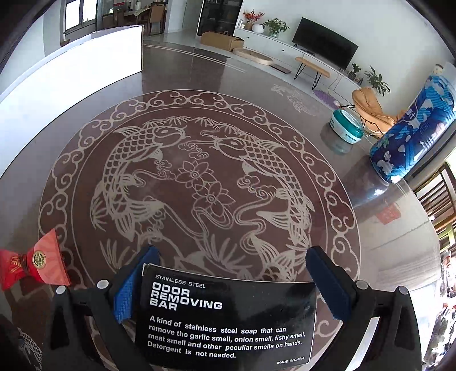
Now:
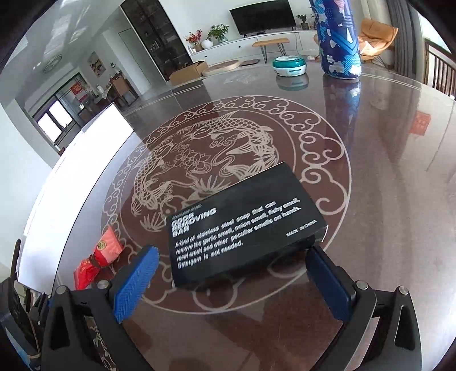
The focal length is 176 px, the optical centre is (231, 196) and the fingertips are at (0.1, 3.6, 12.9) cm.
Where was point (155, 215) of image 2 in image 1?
[127, 251]
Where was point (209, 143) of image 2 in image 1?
[238, 177]
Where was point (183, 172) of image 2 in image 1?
[187, 202]
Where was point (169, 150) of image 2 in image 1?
[176, 142]
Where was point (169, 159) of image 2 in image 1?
[172, 159]
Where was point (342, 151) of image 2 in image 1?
[356, 274]
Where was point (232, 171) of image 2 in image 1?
[258, 249]
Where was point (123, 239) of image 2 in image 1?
[68, 252]
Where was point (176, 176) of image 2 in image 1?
[176, 201]
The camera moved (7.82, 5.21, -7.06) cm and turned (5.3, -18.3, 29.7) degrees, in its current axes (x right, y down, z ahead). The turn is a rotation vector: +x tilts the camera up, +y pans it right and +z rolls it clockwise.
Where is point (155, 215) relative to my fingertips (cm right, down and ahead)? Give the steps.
Same point in image 1: (127, 251)
Lens distortion: too large to triangulate
Depth ≈ 18.8 cm
Right of the camera ≈ -8.7 cm
Down from the camera ≈ 2.2 cm
Offset = (right, down, depth) − fingertips = (-8.7, 2.2, 18.8) − (0.1, 3.6, 12.9) = (-8.8, -1.4, 5.9) cm
Between the fingers? no
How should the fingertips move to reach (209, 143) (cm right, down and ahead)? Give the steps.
Same point in image 1: (238, 177)
Lens distortion: small
With the camera's turn undone = (238, 177) rotated by (-5.3, 18.3, -29.7) degrees = (287, 176)
Disparity in x = 287 − 209 = 78 px
Pixels from centre = 287 − 231 = 56 px
Depth = (focal length × move right − pixels from centre × move ahead) ÷ disparity = (176 × 7.82 − 56 × (-7.06)) ÷ 78 = (1376.32 − (-395.36)) ÷ 78 = 1771.68 ÷ 78 = 22.7 cm
Right of the camera = (x − centre x) × depth ÷ focal length = (209 − 231) × 22.7 ÷ 176 = -2.8 cm
Down from the camera = (y − centre y) × depth ÷ focal length = (143 − 196) × 22.7 ÷ 176 = -6.8 cm
Offset = (right, down, depth) − fingertips = (-2.8, -6.8, 22.7) − (0.1, 3.6, 12.9) = (-2.9, -10.4, 9.8) cm
Between the fingers? no
